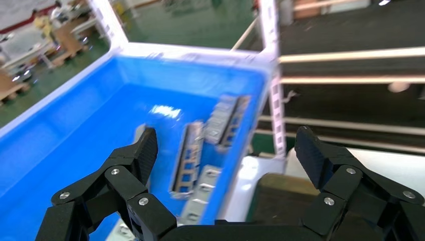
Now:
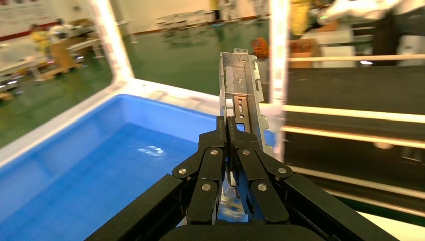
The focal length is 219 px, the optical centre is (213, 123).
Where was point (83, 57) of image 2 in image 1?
[87, 38]
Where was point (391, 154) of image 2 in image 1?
[408, 96]
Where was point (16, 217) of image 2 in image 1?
[38, 169]
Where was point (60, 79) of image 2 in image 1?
[70, 64]
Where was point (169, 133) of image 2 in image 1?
[166, 88]
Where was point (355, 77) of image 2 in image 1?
[367, 17]
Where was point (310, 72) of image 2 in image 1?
[318, 19]
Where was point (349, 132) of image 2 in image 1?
[358, 75]
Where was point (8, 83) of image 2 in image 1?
[24, 74]
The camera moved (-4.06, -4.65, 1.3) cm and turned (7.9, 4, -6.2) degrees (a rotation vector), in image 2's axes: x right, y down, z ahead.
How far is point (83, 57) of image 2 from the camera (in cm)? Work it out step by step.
Match in image 1: (87, 38)
Lens distortion: small
Without the rotation = (87, 38) rotated by (-7.9, -4, 6.2) degrees = (81, 55)
Shift in x = 81 - 83 = -2 px, too small to triangulate
Estimated depth ~ 425.0 cm
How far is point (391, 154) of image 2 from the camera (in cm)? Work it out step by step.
Match in image 1: (408, 96)
Lens distortion: small
Without the rotation = (408, 96) rotated by (-7.9, -4, 6.2) degrees = (382, 146)
Shift in x = 382 - 391 = -9 px, too small to triangulate
Estimated depth ~ 129.2 cm
